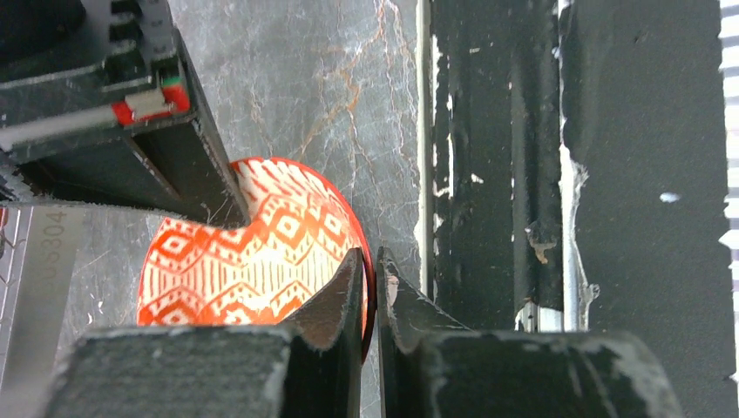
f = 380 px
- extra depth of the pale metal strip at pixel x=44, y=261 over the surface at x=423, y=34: 2.7 in
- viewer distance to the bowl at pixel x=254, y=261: 7.6 in
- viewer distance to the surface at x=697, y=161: 5.3 in
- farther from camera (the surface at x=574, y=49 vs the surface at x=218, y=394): The surface at x=574, y=49
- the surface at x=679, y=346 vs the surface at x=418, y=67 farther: The surface at x=418, y=67
